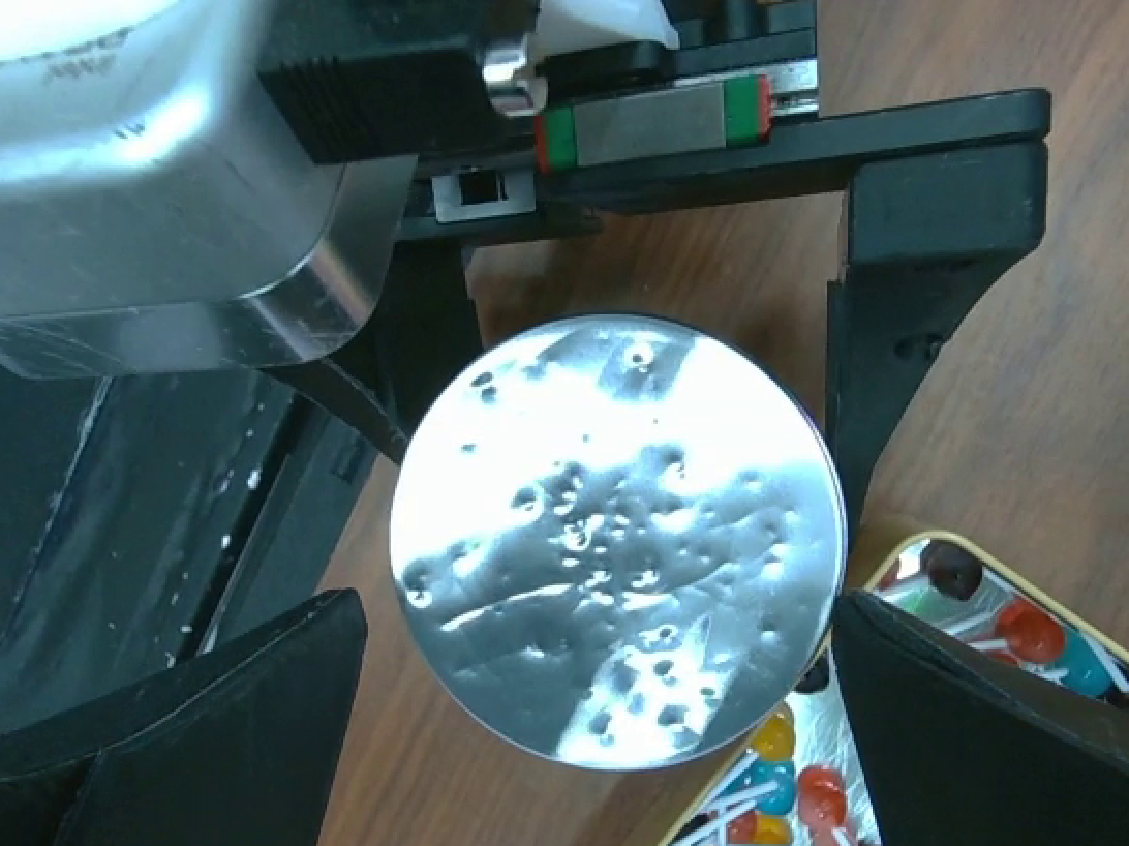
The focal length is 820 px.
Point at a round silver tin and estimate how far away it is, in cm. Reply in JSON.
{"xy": [617, 522], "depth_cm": 14.5}
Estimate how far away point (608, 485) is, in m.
0.145
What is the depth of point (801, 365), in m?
0.235
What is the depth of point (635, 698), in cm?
14.6
